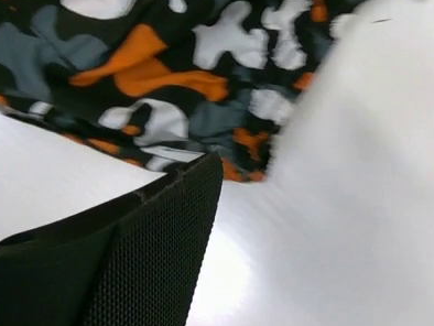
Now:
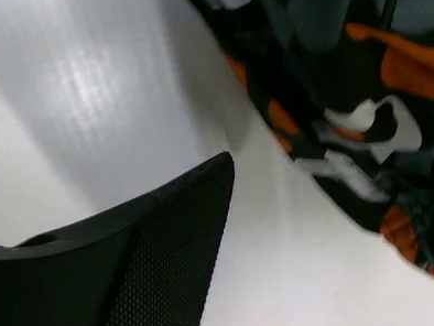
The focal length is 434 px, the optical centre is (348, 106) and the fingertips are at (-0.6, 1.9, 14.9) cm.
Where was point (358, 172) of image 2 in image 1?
[177, 151]
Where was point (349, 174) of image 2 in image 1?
[174, 155]
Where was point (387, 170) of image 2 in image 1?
[191, 141]
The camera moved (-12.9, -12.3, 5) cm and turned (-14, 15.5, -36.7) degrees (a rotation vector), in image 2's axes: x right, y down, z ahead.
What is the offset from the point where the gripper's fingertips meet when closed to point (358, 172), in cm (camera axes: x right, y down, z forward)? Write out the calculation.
Match in image 1: (177, 151)
Lens distortion: small
With the camera's turn undone = (177, 151) rotated by (14, -15.5, 36.7) degrees = (64, -127)
Shift in y = -127 − 172 = -299 px
Pixels from centre = -127 − 106 = -233 px
Depth = (focal length × move down − pixels from centre × move ahead) ÷ shift = (434 × (-12.3) − (-233) × 5) ÷ (-299) = (-5338.2 − (-1165)) ÷ (-299) = -4173.2 ÷ (-299) = 14.0 cm
Right of the camera = (x − centre x) × depth ÷ focal length = (358 − 348) × 14.0 ÷ 434 = 0.3 cm
Down from the camera = (y − centre y) × depth ÷ focal length = (172 − 106) × 14.0 ÷ 434 = 2.1 cm
From the fingertips = (right, down, depth) − fingertips = (0.3, 2.1, 14.0) − (-0.6, 1.9, 14.9) = (0.9, 0.2, -0.9) cm
Is that point where the fingertips would close? yes
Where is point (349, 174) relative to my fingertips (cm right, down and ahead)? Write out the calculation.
Match in image 1: (174, 155)
Lens distortion: small
With the camera's turn undone = (174, 155) rotated by (14, -15.5, 36.7) degrees = (58, -126)
Shift in y = -126 − 174 = -300 px
Pixels from centre = -126 − 106 = -232 px
Depth = (focal length × move down − pixels from centre × move ahead) ÷ shift = (434 × (-12.3) − (-232) × 5) ÷ (-300) = (-5338.2 − (-1160)) ÷ (-300) = -4178.2 ÷ (-300) = 13.9 cm
Right of the camera = (x − centre x) × depth ÷ focal length = (349 − 348) × 13.9 ÷ 434 = 0.0 cm
Down from the camera = (y − centre y) × depth ÷ focal length = (174 − 106) × 13.9 ÷ 434 = 2.2 cm
From the fingertips = (right, down, depth) − fingertips = (0.0, 2.2, 13.9) − (-0.6, 1.9, 14.9) = (0.6, 0.3, -1.0) cm
Is that point where the fingertips would close? yes
